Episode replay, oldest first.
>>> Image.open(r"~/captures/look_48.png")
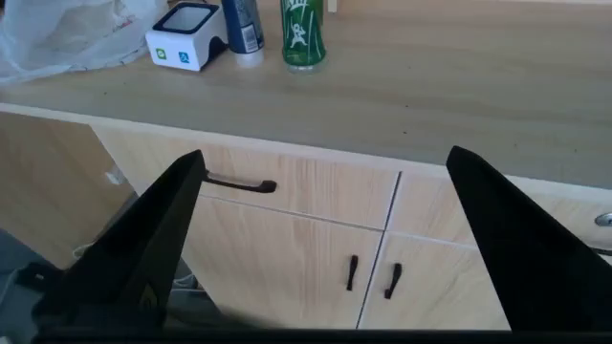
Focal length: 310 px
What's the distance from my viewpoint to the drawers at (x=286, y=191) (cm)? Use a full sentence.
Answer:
The drawers at (x=286, y=191) sit 40.1 cm from the camera.
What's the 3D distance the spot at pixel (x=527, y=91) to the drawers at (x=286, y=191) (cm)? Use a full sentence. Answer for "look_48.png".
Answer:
The segment joining the spot at pixel (x=527, y=91) and the drawers at (x=286, y=191) has a length of 36.0 cm.
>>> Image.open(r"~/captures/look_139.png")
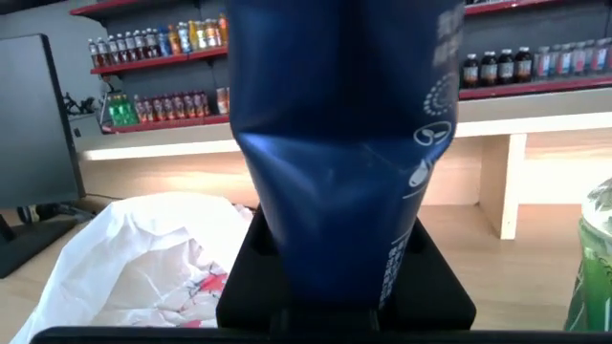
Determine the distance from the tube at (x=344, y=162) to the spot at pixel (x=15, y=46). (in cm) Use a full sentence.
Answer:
The actual distance between the tube at (x=344, y=162) and the spot at pixel (x=15, y=46) is close to 69.4 cm.
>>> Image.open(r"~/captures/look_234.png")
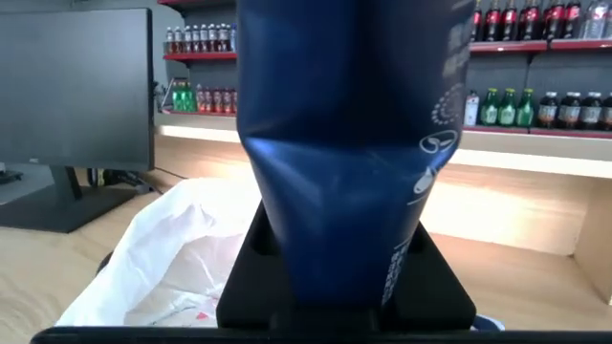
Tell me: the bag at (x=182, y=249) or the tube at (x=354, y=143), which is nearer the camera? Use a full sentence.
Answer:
Between the bag at (x=182, y=249) and the tube at (x=354, y=143), the lens is nearest to the tube.
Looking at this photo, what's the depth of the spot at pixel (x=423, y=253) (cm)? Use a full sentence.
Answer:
The estimated depth of the spot at pixel (x=423, y=253) from the camera is 7.9 cm.
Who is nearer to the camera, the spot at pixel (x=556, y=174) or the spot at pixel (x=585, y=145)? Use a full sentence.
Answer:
Between the spot at pixel (x=556, y=174) and the spot at pixel (x=585, y=145), the one more in the foreground is the spot at pixel (x=585, y=145).
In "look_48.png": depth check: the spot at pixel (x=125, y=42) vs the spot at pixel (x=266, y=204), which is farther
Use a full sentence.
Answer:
As for the spot at pixel (x=125, y=42) and the spot at pixel (x=266, y=204), the farther away is the spot at pixel (x=125, y=42).
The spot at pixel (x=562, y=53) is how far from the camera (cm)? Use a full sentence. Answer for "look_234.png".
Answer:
Seen from the camera, the spot at pixel (x=562, y=53) lies at a depth of 156.5 cm.
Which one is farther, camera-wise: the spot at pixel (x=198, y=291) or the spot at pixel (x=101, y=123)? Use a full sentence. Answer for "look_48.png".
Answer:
Seen from the camera, of the spot at pixel (x=198, y=291) and the spot at pixel (x=101, y=123) the further one is the spot at pixel (x=198, y=291).
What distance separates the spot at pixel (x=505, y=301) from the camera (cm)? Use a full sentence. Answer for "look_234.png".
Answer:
The camera is separated from the spot at pixel (x=505, y=301) by 38.0 cm.
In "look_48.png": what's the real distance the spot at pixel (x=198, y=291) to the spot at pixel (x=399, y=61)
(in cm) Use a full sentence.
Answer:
Taking depth into account, the spot at pixel (x=198, y=291) and the spot at pixel (x=399, y=61) are 118.5 cm apart.
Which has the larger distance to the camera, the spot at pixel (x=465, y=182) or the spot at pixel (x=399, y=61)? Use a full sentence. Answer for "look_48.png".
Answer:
For the spot at pixel (x=465, y=182) versus the spot at pixel (x=399, y=61), the deeper object is the spot at pixel (x=399, y=61).
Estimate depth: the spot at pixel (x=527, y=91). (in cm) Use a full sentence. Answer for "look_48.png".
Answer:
Relative to the camera, the spot at pixel (x=527, y=91) sits at a depth of 43.2 cm.
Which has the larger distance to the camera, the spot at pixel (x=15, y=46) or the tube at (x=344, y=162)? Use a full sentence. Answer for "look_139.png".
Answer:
Of the spot at pixel (x=15, y=46) and the tube at (x=344, y=162), the camera is farther from the spot at pixel (x=15, y=46).
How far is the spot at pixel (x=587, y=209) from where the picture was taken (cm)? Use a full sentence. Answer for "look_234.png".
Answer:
The camera depth at the spot at pixel (x=587, y=209) is 43.4 cm.
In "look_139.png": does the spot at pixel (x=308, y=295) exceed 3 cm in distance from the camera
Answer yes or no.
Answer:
Yes
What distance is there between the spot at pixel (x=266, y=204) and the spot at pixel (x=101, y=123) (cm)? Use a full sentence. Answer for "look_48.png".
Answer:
Between the spot at pixel (x=266, y=204) and the spot at pixel (x=101, y=123), the distance is 25.9 cm.
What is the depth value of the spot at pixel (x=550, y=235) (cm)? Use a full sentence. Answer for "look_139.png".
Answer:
The camera sees the spot at pixel (x=550, y=235) at a depth of 42.2 cm.
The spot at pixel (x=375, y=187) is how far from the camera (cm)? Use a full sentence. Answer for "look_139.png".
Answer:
The camera is separated from the spot at pixel (x=375, y=187) by 5.2 cm.
